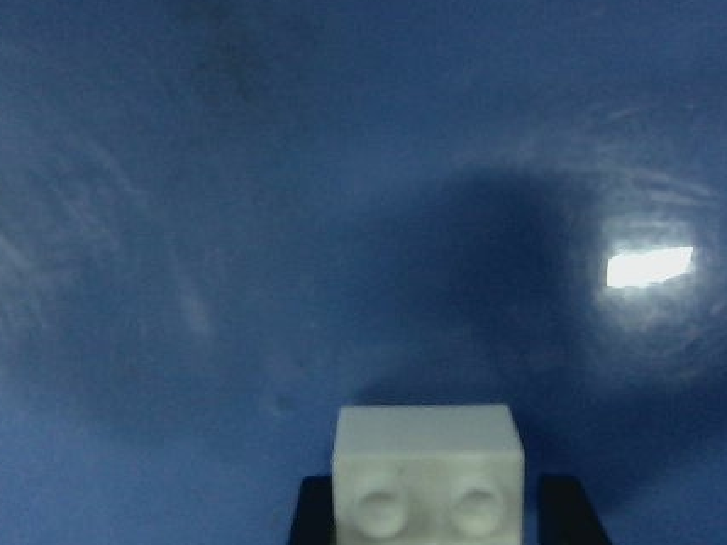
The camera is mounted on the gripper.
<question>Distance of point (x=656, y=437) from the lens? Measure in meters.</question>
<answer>0.157 meters.</answer>
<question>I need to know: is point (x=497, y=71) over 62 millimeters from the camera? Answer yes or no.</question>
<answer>yes</answer>
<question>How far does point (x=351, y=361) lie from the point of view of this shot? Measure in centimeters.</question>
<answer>Close to 15.0 centimeters.</answer>
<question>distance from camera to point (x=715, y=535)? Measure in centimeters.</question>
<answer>Roughly 16.5 centimeters.</answer>
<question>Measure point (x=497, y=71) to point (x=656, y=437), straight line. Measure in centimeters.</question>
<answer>roughly 8.0 centimeters</answer>
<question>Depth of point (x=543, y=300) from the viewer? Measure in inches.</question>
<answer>Its depth is about 5.7 inches.</answer>
